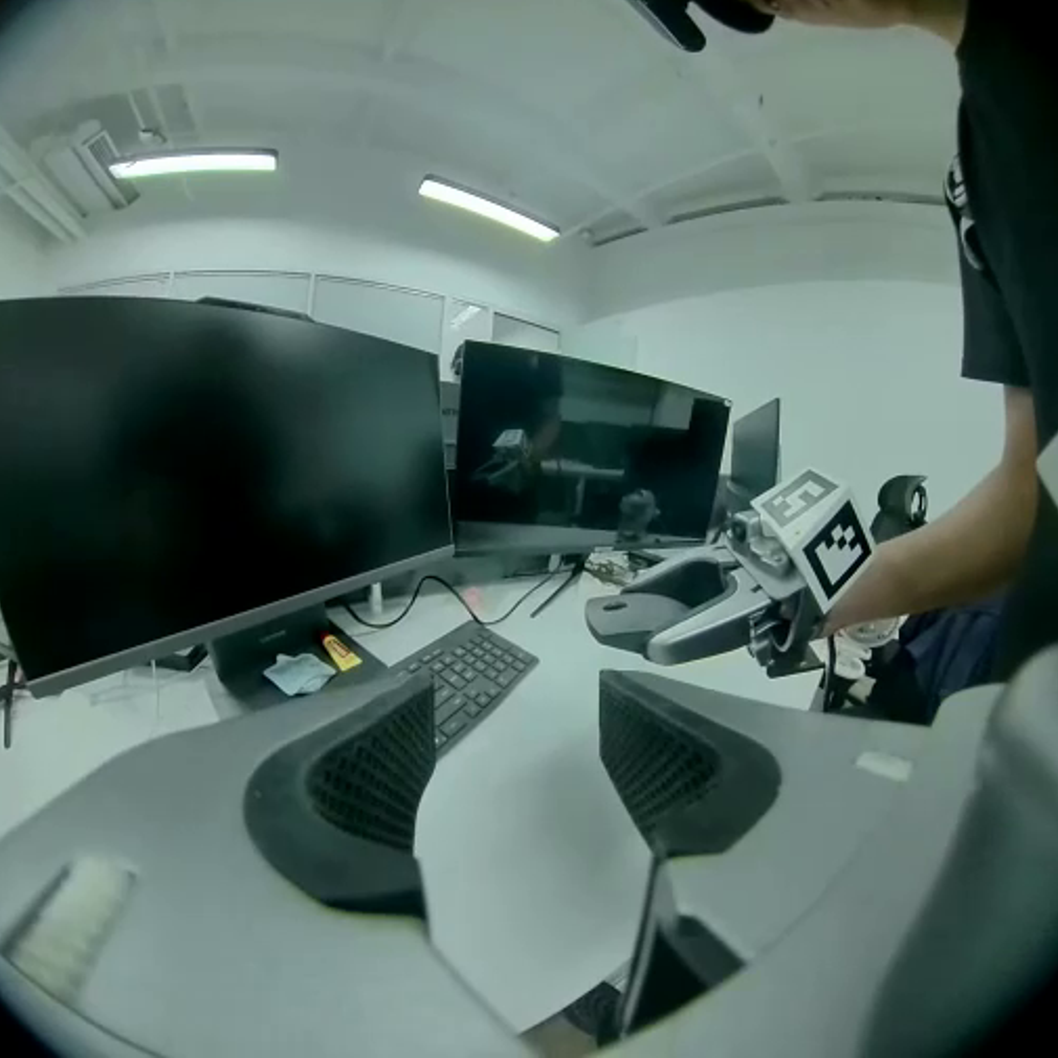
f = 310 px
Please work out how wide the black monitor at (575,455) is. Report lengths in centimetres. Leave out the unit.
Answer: 35.5
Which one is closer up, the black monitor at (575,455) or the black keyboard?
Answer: black keyboard
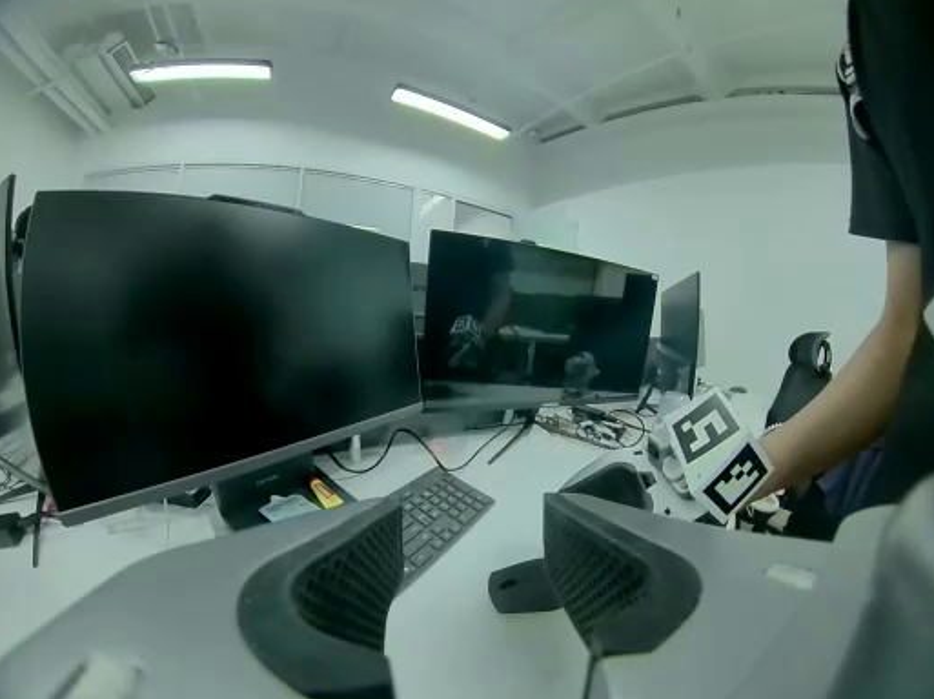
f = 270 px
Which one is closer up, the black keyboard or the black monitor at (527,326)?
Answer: black keyboard
